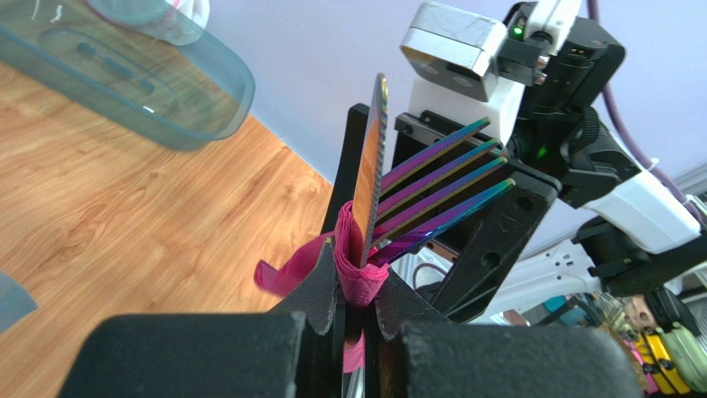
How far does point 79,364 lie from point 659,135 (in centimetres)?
83.4

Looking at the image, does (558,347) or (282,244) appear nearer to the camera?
(558,347)

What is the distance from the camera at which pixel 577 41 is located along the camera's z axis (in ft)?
0.63

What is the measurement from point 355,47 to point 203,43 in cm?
27.6

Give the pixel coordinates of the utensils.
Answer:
(434,198)

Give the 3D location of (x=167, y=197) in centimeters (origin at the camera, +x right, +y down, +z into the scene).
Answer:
(-26.0, -0.7, 48.7)

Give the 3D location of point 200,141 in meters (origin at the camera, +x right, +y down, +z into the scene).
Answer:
(-0.225, -0.087, 0.508)

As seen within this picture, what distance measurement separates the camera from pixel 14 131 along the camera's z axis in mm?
401

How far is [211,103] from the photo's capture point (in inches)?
25.28

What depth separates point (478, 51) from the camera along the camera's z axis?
14.8 centimetres

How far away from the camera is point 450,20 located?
15.4 cm

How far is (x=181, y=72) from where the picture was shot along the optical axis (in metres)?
0.63

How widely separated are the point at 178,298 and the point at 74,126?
25.7 centimetres

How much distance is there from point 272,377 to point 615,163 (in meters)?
0.32

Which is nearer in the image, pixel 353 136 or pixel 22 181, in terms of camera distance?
pixel 353 136

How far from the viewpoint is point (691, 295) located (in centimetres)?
361.5

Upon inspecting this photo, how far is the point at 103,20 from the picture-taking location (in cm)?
57.4

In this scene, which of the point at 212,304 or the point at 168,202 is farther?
the point at 168,202
